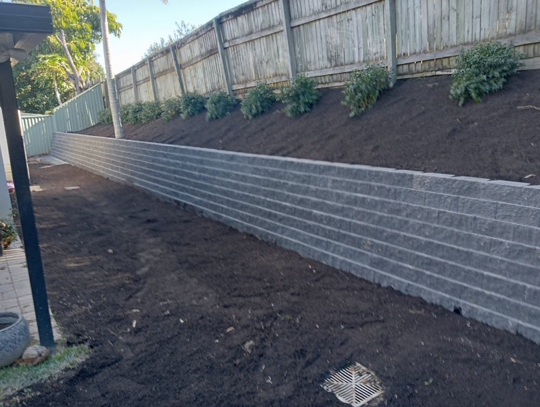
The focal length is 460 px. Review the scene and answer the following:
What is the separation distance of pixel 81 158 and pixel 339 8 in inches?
485

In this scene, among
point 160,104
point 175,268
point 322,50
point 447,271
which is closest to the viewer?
point 447,271

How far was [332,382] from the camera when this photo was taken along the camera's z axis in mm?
3504

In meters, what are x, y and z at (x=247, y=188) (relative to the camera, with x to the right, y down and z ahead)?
(-0.35, -0.23, 7.15)

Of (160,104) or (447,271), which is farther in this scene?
(160,104)

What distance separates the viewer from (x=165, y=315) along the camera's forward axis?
15.6 feet

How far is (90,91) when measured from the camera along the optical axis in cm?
2238

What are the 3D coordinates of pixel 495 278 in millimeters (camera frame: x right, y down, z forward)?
(1854, 617, 3805)

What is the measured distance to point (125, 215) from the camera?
9.10 meters

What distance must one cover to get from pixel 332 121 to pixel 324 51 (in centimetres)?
175

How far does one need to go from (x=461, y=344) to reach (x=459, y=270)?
667 mm

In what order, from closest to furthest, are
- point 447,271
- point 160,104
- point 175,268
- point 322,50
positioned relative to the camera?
point 447,271 < point 175,268 < point 322,50 < point 160,104

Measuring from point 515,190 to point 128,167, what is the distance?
10314mm

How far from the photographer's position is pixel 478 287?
3.95 metres

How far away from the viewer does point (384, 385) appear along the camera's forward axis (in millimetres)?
3408

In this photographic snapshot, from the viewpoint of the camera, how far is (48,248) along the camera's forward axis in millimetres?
7000

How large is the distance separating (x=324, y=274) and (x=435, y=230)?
156 centimetres

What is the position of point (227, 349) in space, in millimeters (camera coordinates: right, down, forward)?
(-371, 1277, 4039)

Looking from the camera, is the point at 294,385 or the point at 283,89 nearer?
the point at 294,385

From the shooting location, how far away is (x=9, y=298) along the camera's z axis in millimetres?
5215

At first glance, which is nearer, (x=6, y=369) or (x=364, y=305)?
(x=6, y=369)

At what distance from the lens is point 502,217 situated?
12.3ft

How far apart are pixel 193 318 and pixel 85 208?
6.24 metres
